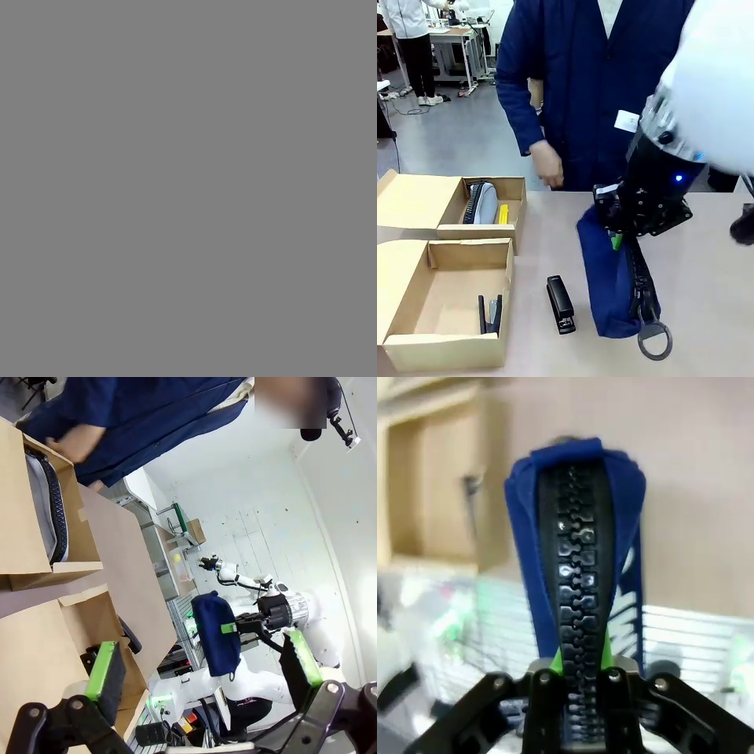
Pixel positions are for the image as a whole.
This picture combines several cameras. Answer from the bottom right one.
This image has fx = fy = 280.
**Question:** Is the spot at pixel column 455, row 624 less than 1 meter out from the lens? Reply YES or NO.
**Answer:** YES

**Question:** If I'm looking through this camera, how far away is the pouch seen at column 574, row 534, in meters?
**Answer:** 0.099 meters

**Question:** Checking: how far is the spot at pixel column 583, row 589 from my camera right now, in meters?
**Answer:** 0.098 meters

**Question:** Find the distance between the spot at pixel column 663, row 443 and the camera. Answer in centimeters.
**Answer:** 32.5 centimeters

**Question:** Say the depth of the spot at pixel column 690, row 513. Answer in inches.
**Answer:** 13.4 inches

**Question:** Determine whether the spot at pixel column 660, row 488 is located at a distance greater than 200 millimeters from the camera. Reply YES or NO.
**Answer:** YES

